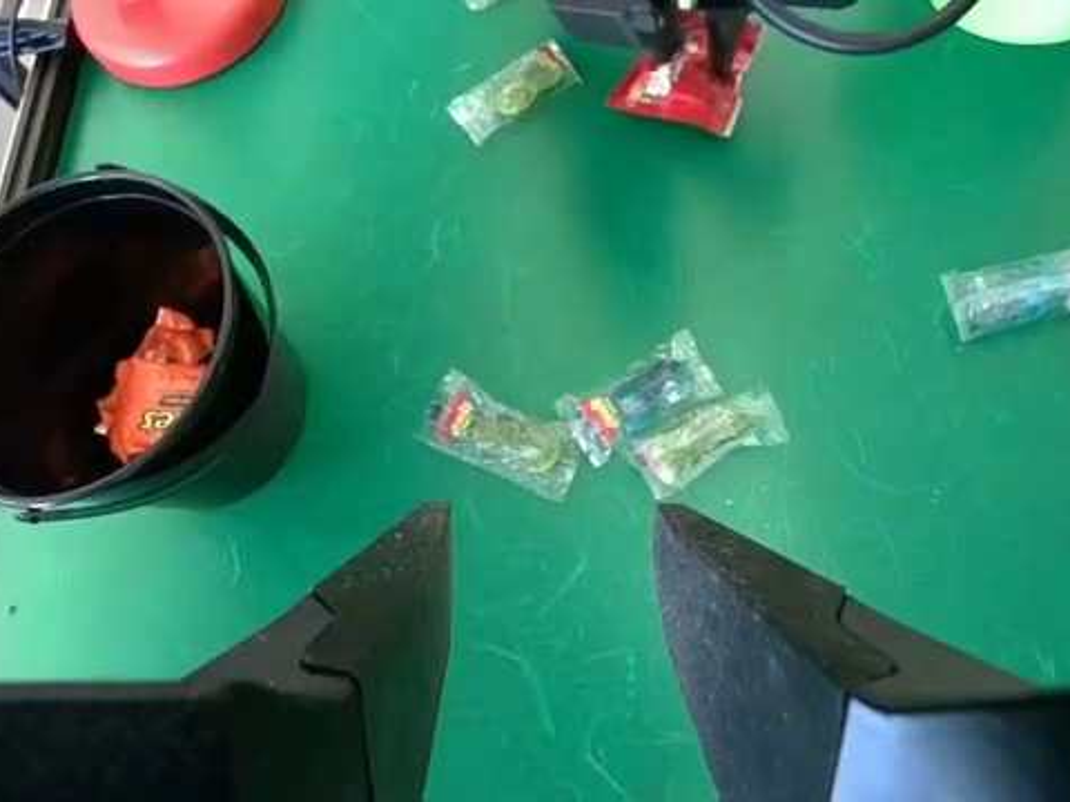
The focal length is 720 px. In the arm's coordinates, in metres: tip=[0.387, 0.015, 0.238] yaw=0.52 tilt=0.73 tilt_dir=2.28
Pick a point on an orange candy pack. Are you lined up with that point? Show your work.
Orange candy pack: pixel (163, 370)
Where the gripper would land if it went straight down: (601, 635)
Error right in the picture ≈ -0.203 m
Error up in the picture ≈ 0.122 m
Picture right, in the arm's axes = (cos(yaw), sin(yaw)) = (cos(0.52), sin(0.52)) = (0.868, 0.497)
Picture up, in the arm's axes = (-sin(yaw), cos(yaw)) = (-0.497, 0.868)
Move = error right · picture right + error up · picture up = -0.203 · (0.868, 0.497) + 0.122 · (-0.497, 0.868) = (-0.237, 0.005) m
Target = tip + move = (0.387, 0.015) + (-0.237, 0.005) = (0.150, 0.020) m
Length of the move = √((-0.237)² + 0.005²) = 0.237 m
Lined up (within 0.02 m)? 0.237 ≥ 0.02, so no
